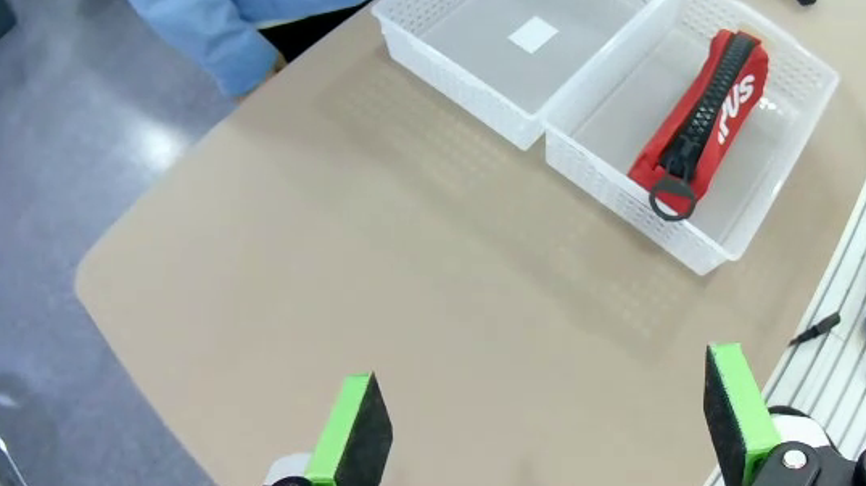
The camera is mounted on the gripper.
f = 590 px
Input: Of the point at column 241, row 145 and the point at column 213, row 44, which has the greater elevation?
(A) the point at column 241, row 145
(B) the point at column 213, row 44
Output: (B)
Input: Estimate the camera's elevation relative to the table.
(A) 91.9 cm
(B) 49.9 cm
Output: (B)
